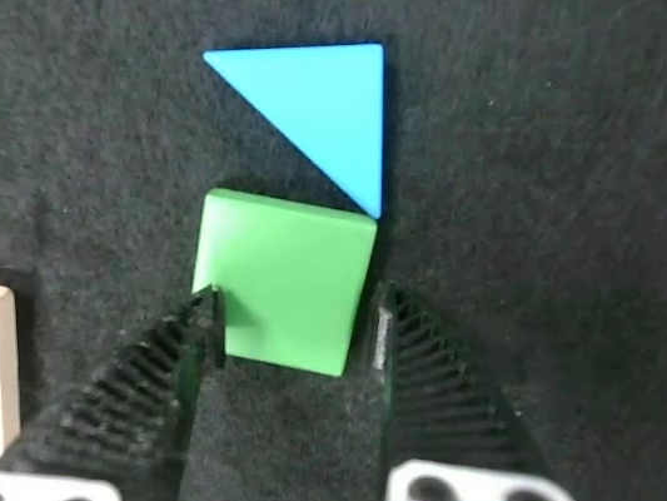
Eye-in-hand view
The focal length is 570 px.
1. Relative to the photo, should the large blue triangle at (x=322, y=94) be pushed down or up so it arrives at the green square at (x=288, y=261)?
down
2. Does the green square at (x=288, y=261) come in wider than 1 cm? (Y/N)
Y
